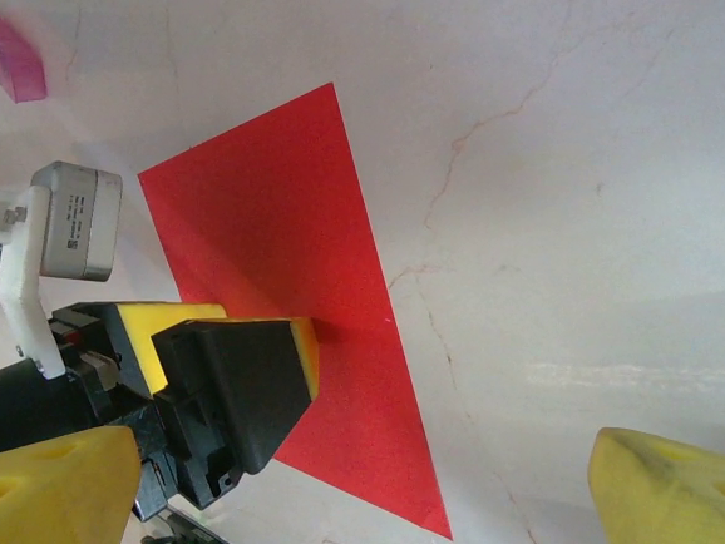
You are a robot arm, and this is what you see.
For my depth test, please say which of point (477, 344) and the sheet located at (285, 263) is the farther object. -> the sheet located at (285, 263)
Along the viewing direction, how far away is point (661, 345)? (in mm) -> about 125 mm
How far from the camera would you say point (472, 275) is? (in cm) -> about 15.8 cm
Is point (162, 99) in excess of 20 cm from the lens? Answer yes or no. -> yes
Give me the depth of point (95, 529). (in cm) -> about 8.1 cm
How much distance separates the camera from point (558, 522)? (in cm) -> about 16.9 cm
